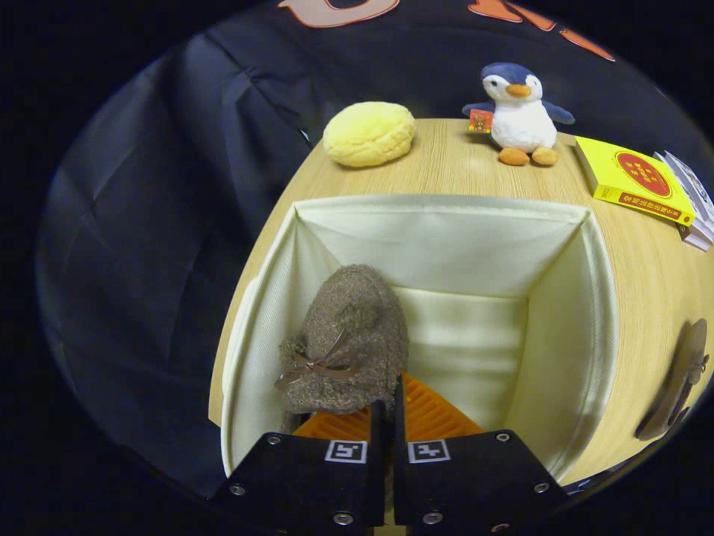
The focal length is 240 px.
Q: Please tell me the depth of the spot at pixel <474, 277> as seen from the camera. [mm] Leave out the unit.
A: 205
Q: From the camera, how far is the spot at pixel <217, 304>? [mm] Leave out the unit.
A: 731
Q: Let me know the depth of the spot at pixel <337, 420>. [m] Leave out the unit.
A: 0.087
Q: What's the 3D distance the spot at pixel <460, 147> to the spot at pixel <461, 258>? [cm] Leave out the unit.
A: 35.8
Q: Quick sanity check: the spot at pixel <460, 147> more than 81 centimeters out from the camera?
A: no
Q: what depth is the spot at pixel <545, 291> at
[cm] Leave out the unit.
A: 16.0
